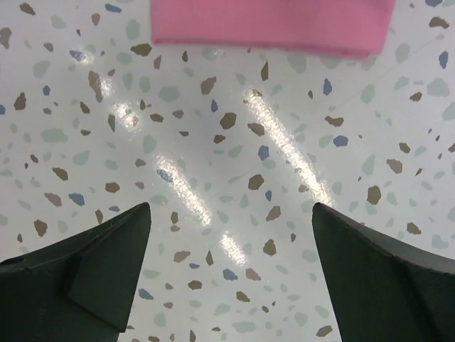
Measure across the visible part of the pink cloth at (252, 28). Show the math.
Actual span: about 22.9 cm
Opposite edges: (152, 28), (387, 28)
Span in the image = 387 - 152 = 235 px
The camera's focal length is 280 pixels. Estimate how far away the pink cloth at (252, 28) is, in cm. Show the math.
Depth = focal length * actual span / span in the image = 280 * 22.9 / 235 = 27.3 cm
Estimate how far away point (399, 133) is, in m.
0.290
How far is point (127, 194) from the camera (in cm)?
30.5
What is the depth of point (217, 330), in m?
0.337
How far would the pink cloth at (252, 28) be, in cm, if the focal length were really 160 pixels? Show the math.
Depth = focal length * actual span / span in the image = 160 * 22.9 / 235 = 15.6 cm
